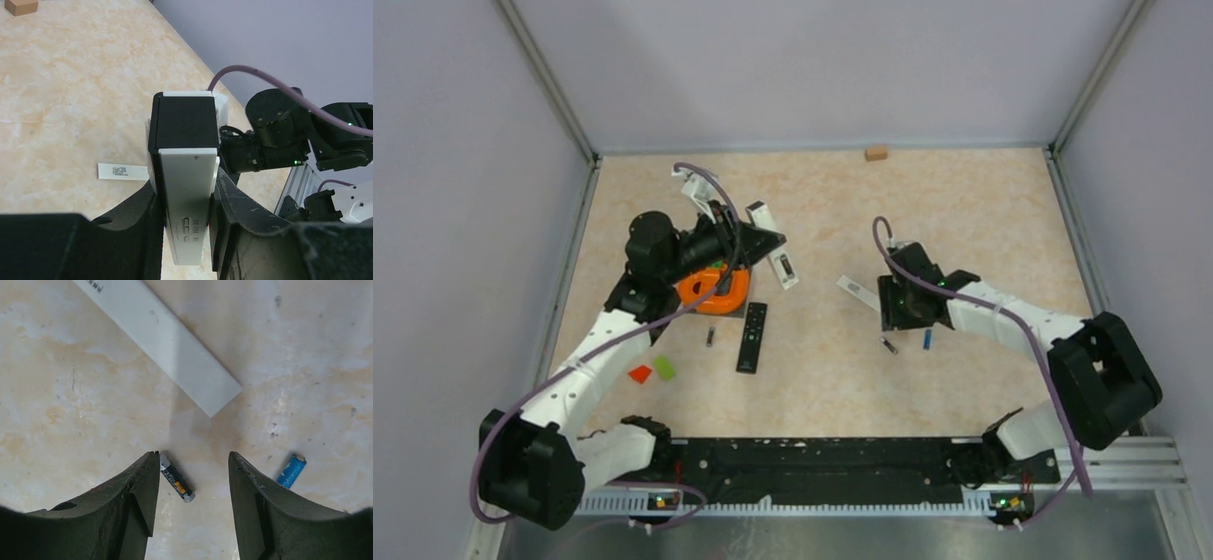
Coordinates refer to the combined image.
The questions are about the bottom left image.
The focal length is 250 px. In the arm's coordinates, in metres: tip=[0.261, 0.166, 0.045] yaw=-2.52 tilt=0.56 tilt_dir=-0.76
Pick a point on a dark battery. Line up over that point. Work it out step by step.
Dark battery: pixel (176, 484)
Where the gripper would land: (198, 436)
Error right in the image ≈ -0.015 m
Error up in the image ≈ -0.035 m
Image right, in the arm's axes = (cos(yaw), sin(yaw)) = (cos(-2.52), sin(-2.52)) = (-0.813, -0.582)
Image up, in the arm's axes = (-sin(yaw), cos(yaw)) = (0.582, -0.813)
Move = error right × image right + error up × image up = -0.015 × (-0.813, -0.582) + (-0.035) × (0.582, -0.813) = (-0.008, 0.037) m
New position = tip + move = (0.261, 0.166) + (-0.008, 0.037) = (0.253, 0.203) m
Distance to move = √((-0.008)² + 0.037²) = 0.038 m
Lined up before moving (within 0.02 m)? 0.038 ≥ 0.02, so no
